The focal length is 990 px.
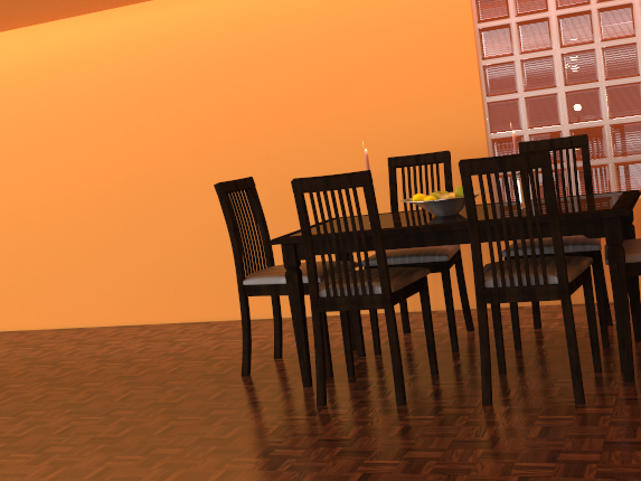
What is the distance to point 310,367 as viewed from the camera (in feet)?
12.4

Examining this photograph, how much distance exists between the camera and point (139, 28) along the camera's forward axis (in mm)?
5375

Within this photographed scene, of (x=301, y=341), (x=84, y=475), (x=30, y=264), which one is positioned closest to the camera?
(x=84, y=475)

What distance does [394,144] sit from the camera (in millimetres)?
4976

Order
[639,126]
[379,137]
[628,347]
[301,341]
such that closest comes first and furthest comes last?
[628,347], [301,341], [639,126], [379,137]

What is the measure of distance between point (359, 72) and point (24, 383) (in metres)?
2.21

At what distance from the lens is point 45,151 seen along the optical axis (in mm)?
5695

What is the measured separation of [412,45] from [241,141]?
1.04 m

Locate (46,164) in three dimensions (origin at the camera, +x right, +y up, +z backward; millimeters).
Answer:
(-1607, 442, -5706)

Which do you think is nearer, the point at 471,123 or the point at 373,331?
the point at 373,331

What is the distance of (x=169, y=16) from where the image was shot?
17.4 ft

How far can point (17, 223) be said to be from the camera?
19.1ft

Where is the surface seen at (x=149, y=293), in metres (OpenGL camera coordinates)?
(-0.97, -0.30, -5.58)

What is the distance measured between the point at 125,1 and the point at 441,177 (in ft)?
5.82

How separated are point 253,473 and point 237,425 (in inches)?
20.4

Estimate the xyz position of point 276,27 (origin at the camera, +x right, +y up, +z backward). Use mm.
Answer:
(-226, 1104, -5100)

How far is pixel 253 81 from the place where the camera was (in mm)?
5187

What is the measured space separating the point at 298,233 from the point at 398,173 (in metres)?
1.30

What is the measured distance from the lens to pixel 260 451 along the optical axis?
3.06 m

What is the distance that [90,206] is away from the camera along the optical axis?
18.5ft

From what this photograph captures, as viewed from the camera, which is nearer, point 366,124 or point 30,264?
point 366,124

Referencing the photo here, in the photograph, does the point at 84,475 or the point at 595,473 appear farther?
the point at 84,475

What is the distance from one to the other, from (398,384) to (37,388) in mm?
1747
